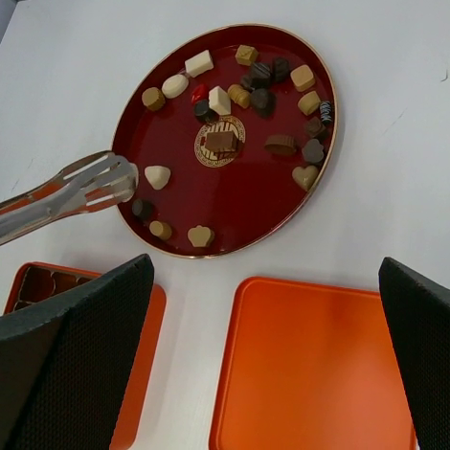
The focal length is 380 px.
Can I get the width of the chocolate at (262,100)? 1.1 in
What's nearer the camera in this picture, the orange lid at (311,382) or the chocolate at (262,100)? the orange lid
